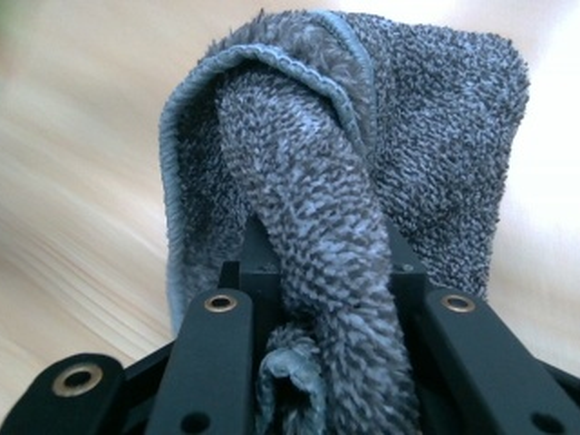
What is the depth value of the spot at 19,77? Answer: 33.7 cm
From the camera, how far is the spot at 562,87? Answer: 24.4 cm
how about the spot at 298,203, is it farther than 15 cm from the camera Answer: no
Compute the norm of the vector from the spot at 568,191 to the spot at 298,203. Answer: 17.4 cm
